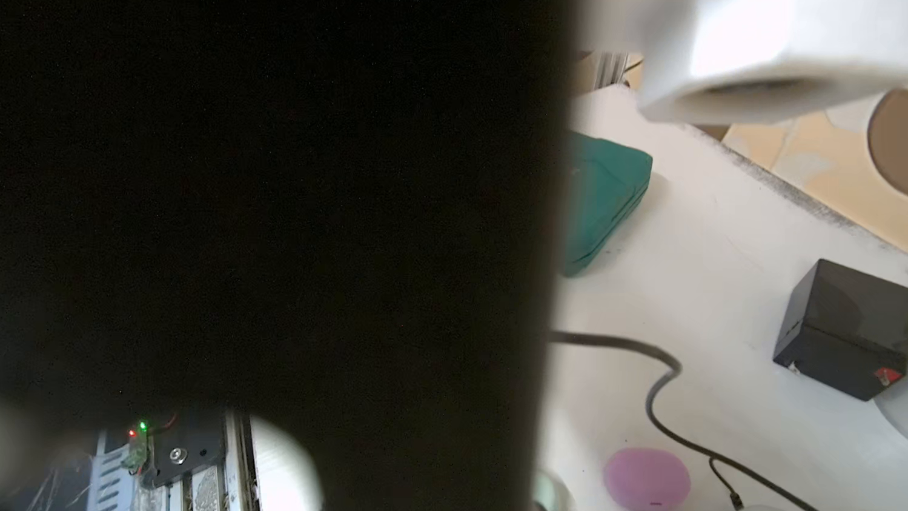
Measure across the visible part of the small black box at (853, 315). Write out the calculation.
True size ≈ 10.5 cm
Edges: (829, 386), (868, 274)
Apparent size = sqrt((868 - 829)^2 + (386 - 274)^2) = 119 px
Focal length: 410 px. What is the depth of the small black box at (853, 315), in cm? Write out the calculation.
Distance from the camera = focal length * true size / apparent size = 410 * 10.5 / 119 = 36.2 cm
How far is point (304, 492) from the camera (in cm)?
35.0
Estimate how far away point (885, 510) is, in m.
0.299
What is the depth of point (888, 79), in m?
0.077
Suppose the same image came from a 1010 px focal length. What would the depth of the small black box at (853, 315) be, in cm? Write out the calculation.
Distance from the camera = focal length * true size / apparent size = 1010 * 10.5 / 119 = 89.1 cm
